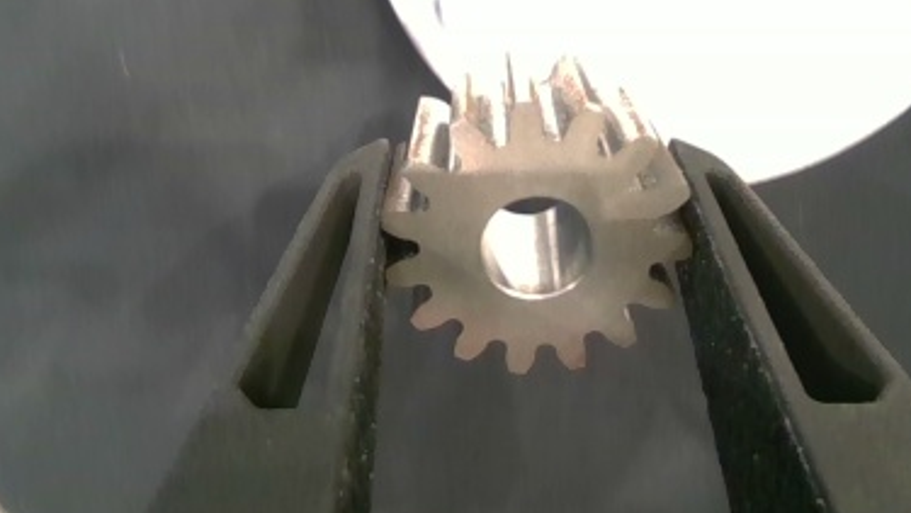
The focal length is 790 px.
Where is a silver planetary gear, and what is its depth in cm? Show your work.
Location: (535, 188)
Opposite edges: (526, 80), (548, 344)
Size in pixels = sqrt((548 - 526)^2 + (344 - 80)^2) = 265 px
Physical size ≈ 3.7 cm
Depth = focal length * physical size / size in pixels = 790 * 3.7 / 265 = 11.0 cm
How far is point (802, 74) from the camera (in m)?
0.163
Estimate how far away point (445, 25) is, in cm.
16.3
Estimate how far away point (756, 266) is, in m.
0.096
